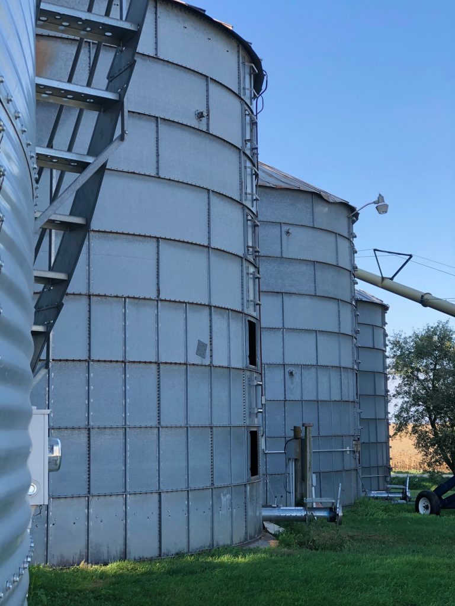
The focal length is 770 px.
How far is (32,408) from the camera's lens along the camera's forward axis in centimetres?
462

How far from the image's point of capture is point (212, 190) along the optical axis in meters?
15.5

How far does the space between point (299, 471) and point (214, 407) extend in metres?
4.43

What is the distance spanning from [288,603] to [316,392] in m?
13.5

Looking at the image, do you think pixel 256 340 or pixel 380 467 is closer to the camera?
pixel 256 340

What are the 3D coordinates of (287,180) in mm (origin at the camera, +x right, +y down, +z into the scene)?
(1962, -3993, 24969)

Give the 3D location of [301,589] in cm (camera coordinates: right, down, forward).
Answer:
(107, 412, 1098)

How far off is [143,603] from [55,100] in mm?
6960

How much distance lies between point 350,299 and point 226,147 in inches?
434

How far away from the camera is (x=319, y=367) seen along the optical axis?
78.1 feet

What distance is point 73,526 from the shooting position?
1261cm

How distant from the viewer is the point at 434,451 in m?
32.7

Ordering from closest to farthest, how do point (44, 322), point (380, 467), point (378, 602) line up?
point (44, 322), point (378, 602), point (380, 467)

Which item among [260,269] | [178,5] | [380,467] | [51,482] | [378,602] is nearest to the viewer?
[378,602]

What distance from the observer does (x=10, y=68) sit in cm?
347

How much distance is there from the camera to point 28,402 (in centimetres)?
418

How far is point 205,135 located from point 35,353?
9400 millimetres

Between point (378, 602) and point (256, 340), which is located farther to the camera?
point (256, 340)

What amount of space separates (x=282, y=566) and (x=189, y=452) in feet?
9.05

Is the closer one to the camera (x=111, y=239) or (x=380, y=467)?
(x=111, y=239)

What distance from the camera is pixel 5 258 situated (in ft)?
11.2

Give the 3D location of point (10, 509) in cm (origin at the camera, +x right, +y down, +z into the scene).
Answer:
(-101, 96, 356)

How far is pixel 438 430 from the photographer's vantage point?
3294 cm
